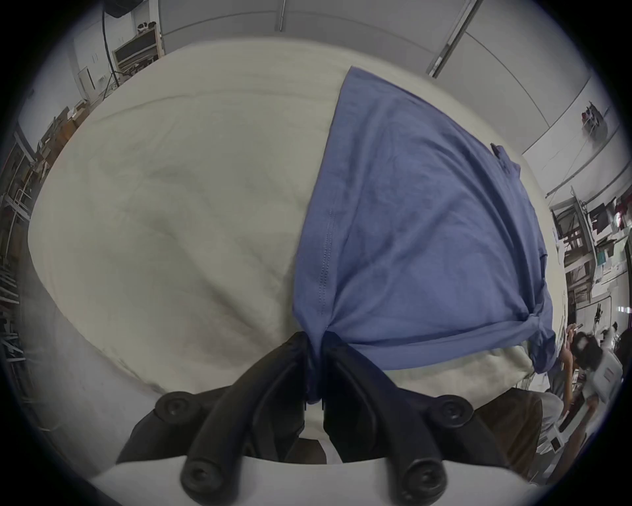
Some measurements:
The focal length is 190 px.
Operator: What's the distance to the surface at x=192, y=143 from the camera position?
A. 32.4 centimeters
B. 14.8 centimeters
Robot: B. 14.8 centimeters
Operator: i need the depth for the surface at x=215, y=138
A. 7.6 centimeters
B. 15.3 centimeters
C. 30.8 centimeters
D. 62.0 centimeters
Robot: B. 15.3 centimeters
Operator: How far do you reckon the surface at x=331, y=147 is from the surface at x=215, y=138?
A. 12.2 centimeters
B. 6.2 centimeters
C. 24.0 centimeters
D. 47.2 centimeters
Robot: A. 12.2 centimeters
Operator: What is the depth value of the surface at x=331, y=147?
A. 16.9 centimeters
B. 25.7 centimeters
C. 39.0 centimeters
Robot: A. 16.9 centimeters
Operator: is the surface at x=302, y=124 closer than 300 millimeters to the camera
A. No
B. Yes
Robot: B. Yes
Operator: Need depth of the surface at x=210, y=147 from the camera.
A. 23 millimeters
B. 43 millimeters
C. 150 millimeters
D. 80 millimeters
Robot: C. 150 millimeters
